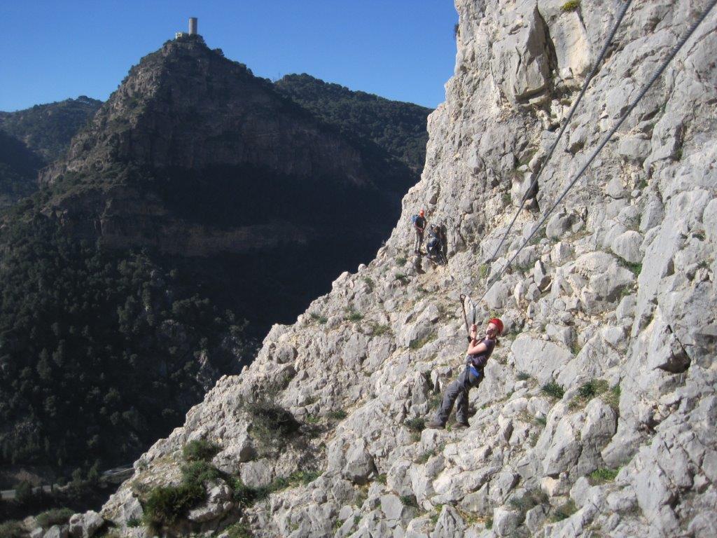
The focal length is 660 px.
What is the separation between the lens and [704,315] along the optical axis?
744 cm

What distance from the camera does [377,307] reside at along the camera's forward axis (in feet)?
49.7

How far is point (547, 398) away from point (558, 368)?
0.63m

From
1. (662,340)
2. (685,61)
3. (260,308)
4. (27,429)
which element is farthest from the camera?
(260,308)

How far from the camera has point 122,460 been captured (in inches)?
1486

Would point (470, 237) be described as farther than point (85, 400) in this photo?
No

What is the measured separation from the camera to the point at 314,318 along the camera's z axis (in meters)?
15.9

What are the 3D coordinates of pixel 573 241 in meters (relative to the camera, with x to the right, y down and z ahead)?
(3.73, -0.48, 11.43)

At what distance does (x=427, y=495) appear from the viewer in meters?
9.85

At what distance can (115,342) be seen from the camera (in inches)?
1783

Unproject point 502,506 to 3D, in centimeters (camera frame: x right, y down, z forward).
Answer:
(185, 306, 845)

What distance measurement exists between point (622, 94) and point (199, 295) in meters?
44.8

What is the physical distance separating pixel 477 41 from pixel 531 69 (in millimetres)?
3371

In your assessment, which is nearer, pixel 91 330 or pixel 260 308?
pixel 91 330

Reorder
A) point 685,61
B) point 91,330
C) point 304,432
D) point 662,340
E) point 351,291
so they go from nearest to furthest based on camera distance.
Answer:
point 662,340
point 685,61
point 304,432
point 351,291
point 91,330

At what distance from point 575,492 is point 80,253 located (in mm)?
49455

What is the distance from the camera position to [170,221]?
58.7 m

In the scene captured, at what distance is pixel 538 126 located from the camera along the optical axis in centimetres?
1414

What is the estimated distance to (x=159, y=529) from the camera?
40.1 ft

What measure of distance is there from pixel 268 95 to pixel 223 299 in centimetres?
3142

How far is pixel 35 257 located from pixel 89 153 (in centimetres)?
1652

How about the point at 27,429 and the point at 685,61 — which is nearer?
the point at 685,61

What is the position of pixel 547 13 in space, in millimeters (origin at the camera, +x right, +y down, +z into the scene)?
(3866, -5229, 13469)
